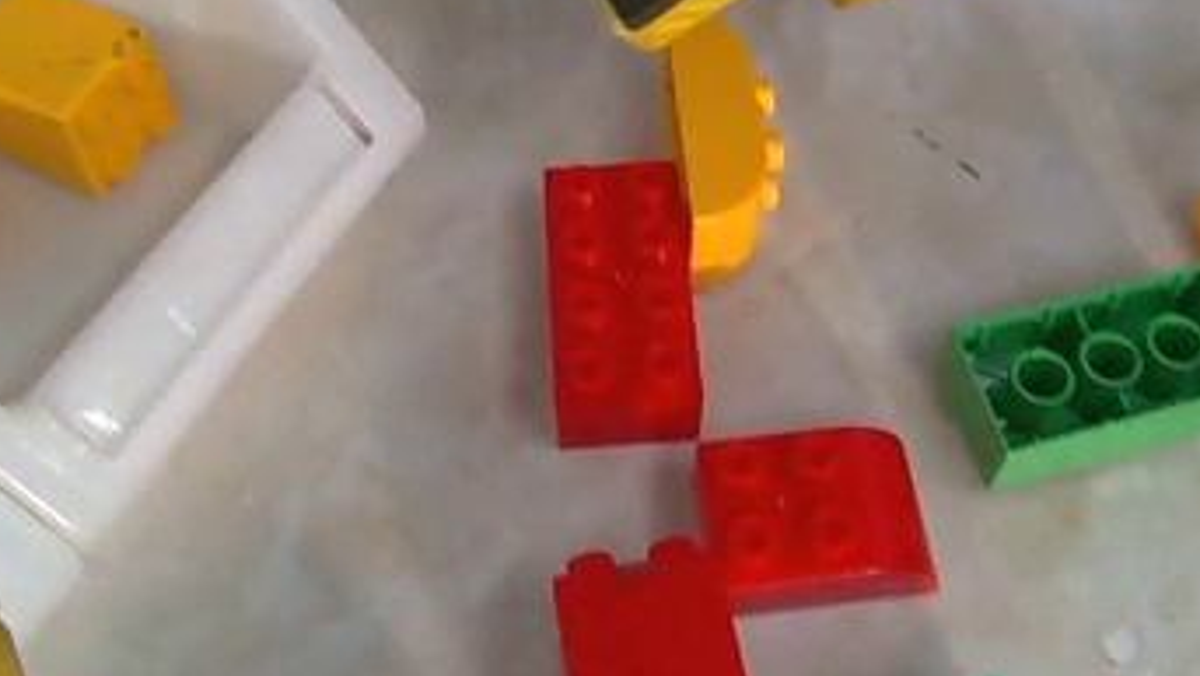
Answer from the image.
[request] Which way, left or right, should the red lego located at x=620, y=285 be dragged across the image to reach the yellow lego located at x=61, y=85?
a: right
b: left
[reply] b
[request] Choose down or up: on screen, which way is the yellow lego located at x=61, y=85 from the red lego located at x=620, y=285?
a: up
b: down
[reply] a
[request] Is the red lego located at x=620, y=285 too wide for a parallel gripper with a 7 cm stroke?
a: No
b: Yes
[reply] a
